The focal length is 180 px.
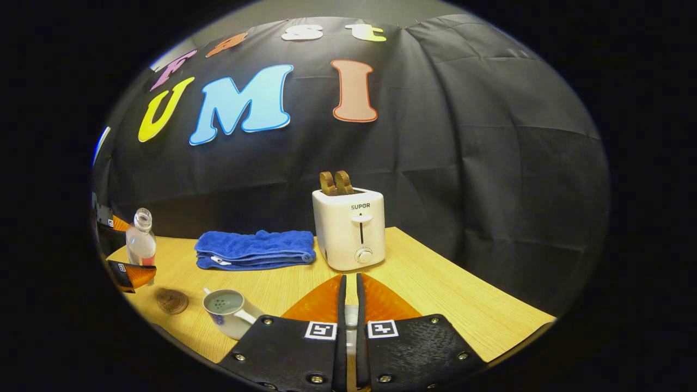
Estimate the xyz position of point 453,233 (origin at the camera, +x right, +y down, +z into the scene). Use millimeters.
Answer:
(344, 125, 497)

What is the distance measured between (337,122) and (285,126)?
162 mm

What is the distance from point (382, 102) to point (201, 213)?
29.79 inches

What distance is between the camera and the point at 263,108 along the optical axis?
1.361ft

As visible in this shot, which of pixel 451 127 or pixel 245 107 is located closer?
pixel 245 107

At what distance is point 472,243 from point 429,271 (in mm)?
268

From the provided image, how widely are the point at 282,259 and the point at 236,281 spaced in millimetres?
123

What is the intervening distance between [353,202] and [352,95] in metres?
0.453

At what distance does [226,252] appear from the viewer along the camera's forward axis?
0.335 metres

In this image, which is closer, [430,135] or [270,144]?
[270,144]

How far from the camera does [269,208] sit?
488 millimetres

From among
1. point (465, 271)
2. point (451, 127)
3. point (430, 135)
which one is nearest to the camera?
point (465, 271)

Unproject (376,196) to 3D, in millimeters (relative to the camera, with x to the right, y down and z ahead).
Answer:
(50, -7, 319)

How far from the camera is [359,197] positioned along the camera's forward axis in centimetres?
30.9

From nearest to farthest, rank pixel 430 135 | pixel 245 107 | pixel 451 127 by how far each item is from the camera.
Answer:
pixel 245 107, pixel 451 127, pixel 430 135

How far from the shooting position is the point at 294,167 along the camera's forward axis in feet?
1.604

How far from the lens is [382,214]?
0.331 metres

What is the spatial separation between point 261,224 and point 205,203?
0.211 metres

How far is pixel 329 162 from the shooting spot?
51.9 centimetres

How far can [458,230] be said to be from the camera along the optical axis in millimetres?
480

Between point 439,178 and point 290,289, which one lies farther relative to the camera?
point 439,178

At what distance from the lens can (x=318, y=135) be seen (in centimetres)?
49.1

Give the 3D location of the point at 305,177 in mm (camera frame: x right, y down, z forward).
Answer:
(-132, -78, 505)
